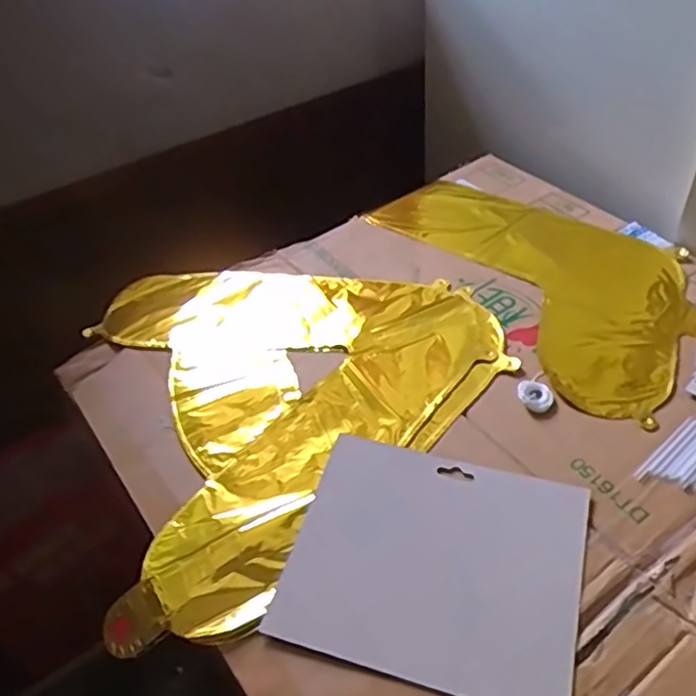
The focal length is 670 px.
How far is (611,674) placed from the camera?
405 millimetres

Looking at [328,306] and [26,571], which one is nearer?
[328,306]

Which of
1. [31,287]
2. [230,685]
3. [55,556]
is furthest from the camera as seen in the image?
[31,287]

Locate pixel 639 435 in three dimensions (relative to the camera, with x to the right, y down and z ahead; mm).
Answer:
(234, 70, 534)

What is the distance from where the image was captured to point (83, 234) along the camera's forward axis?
1.214 meters

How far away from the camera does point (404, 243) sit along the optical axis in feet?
2.455

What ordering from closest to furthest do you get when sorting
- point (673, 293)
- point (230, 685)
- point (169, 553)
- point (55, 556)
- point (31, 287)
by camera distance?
point (169, 553) < point (673, 293) < point (230, 685) < point (55, 556) < point (31, 287)

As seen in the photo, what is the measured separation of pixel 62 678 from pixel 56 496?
0.256 m

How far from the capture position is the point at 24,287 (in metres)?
1.291

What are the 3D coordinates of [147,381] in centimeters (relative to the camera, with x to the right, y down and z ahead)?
(-18.6, 3.1, 61.6)

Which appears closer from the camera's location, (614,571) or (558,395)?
(614,571)

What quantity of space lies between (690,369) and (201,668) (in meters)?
0.766

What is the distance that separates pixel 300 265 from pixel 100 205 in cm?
58.3

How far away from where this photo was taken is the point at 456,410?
56.1 cm

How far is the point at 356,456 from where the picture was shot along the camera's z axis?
20.73 inches

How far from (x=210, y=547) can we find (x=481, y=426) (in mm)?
234

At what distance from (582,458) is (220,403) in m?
0.305

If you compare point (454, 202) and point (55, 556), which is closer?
point (454, 202)

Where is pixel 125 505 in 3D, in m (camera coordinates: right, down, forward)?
(-0.356, 0.253, 1.065)

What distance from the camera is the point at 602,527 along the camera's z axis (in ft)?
1.558

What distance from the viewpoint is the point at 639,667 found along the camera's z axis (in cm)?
40.7

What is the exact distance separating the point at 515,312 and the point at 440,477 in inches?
8.45

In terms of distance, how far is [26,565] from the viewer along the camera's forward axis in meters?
1.029
